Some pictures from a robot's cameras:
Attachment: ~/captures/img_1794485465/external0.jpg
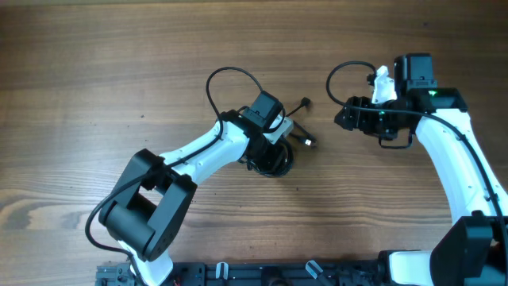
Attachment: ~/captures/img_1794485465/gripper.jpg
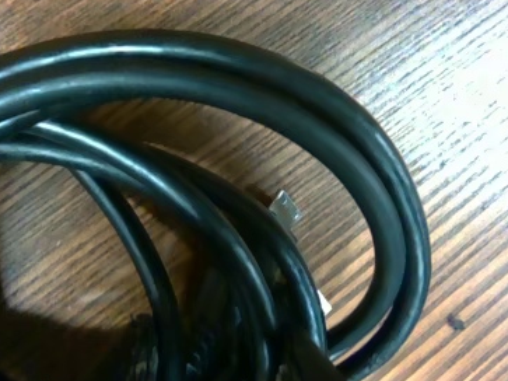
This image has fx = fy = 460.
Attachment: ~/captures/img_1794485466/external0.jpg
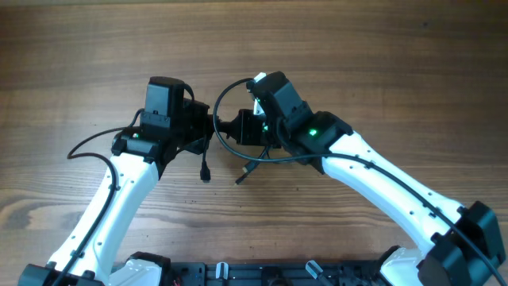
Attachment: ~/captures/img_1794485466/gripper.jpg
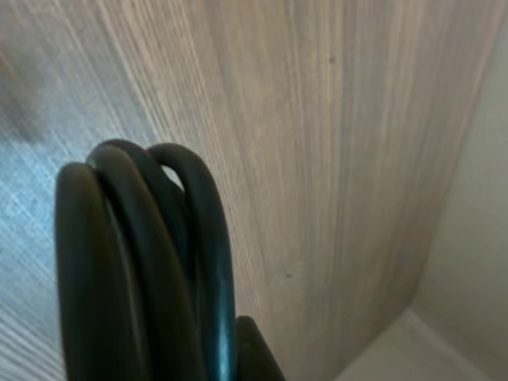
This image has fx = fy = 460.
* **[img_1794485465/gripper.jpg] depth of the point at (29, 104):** 7.1 centimetres.
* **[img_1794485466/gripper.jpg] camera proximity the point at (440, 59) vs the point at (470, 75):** The point at (440, 59).
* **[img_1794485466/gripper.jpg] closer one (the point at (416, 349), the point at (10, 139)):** The point at (10, 139).
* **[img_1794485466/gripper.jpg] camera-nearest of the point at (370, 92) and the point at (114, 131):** The point at (114, 131).
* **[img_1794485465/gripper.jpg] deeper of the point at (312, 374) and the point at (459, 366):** The point at (459, 366).
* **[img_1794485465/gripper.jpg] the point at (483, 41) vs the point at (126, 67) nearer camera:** The point at (126, 67).
